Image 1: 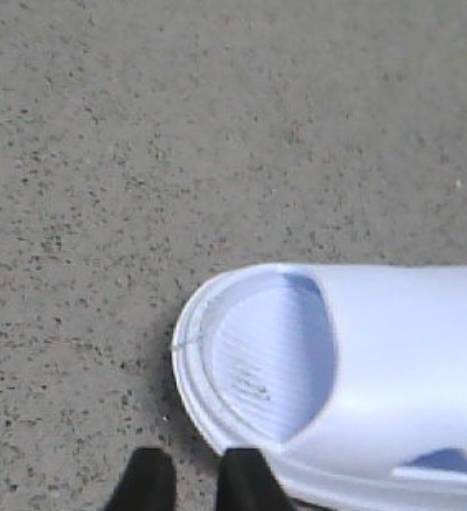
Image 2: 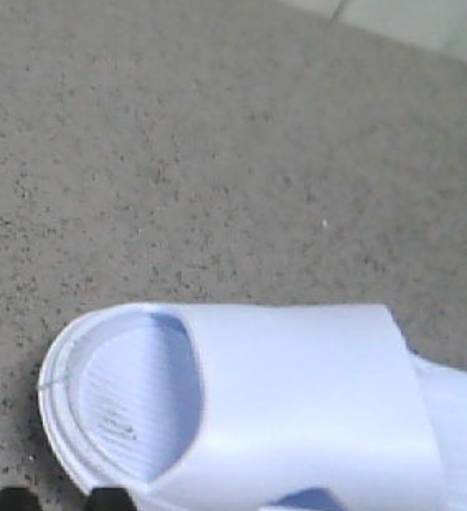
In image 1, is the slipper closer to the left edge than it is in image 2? No.
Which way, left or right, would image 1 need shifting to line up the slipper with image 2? Left.
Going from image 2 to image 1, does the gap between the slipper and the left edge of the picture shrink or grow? Grow.
